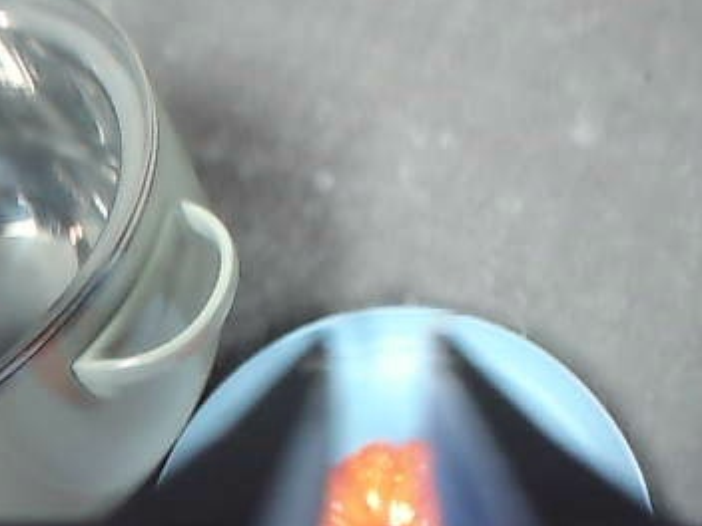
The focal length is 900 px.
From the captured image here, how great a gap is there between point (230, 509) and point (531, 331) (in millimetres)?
356

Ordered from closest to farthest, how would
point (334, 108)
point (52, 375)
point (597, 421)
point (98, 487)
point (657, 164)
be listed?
1. point (52, 375)
2. point (98, 487)
3. point (597, 421)
4. point (657, 164)
5. point (334, 108)

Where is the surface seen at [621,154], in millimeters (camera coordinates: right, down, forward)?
(145, -58, 475)

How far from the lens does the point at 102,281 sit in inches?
12.04

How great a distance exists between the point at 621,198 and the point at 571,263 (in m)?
0.05

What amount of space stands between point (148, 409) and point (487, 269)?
7.11 inches

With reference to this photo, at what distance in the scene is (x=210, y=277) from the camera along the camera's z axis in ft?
1.18

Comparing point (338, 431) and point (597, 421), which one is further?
point (338, 431)

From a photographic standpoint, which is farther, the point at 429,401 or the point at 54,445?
the point at 54,445

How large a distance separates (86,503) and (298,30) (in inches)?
12.35

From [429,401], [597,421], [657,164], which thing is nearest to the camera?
[429,401]

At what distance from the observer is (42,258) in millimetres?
460

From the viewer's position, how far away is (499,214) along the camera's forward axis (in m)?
0.46

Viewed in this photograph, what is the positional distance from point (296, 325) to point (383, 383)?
54mm

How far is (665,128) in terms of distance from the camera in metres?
0.48

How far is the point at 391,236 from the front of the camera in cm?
46.3

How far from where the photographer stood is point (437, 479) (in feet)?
0.36

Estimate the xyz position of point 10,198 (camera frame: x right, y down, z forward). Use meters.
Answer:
(-0.170, -0.033, 0.458)

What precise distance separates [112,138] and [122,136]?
4.1cm

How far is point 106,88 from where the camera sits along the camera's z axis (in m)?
0.37

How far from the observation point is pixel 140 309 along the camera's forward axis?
323 millimetres

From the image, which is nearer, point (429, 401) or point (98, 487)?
point (429, 401)

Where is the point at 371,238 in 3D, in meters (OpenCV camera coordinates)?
(0.011, -0.013, 0.464)
